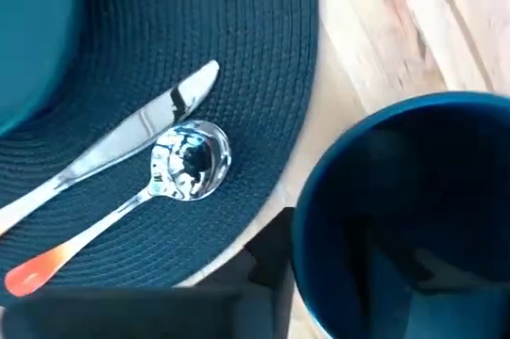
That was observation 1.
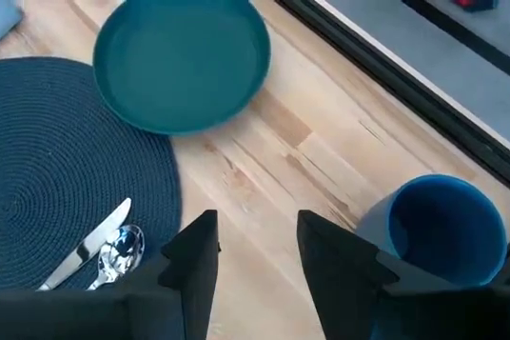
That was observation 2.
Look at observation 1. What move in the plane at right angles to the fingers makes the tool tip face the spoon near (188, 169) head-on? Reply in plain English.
Translate 65 mm left and 1 mm up.
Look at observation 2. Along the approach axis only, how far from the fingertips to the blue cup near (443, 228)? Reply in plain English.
Estimated 138 mm.
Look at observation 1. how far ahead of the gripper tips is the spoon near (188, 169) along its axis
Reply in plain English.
The spoon near (188, 169): 52 mm.
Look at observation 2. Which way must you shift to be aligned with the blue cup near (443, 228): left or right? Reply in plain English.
Right, that's it.
